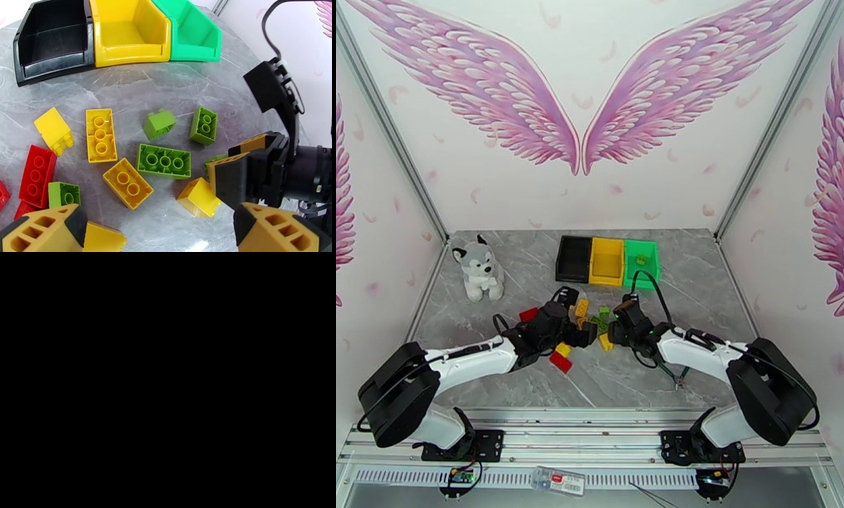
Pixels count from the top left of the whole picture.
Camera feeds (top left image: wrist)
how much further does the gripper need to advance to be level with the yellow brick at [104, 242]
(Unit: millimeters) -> approx. 10 millimeters
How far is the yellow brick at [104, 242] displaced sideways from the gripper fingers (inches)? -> left by 2.2 inches
